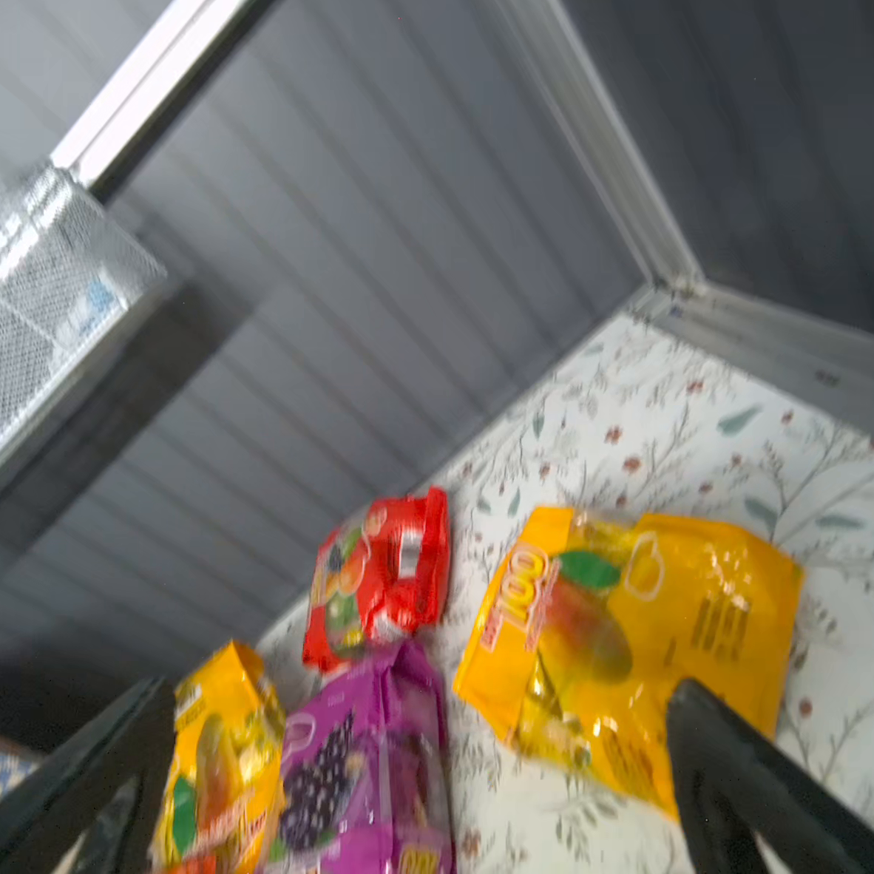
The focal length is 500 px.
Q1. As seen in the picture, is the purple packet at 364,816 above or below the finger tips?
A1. below

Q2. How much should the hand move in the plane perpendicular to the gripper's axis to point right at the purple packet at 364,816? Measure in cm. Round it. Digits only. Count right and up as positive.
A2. [-3, -24]

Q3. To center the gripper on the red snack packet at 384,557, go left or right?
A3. left

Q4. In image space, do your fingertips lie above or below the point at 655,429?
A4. below

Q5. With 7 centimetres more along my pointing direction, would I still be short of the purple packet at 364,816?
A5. yes

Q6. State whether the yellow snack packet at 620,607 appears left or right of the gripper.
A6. right

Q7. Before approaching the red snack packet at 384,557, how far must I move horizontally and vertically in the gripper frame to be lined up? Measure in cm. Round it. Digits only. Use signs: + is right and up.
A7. [-3, -23]

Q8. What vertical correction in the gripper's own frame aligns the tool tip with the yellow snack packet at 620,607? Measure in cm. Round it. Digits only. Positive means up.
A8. -11

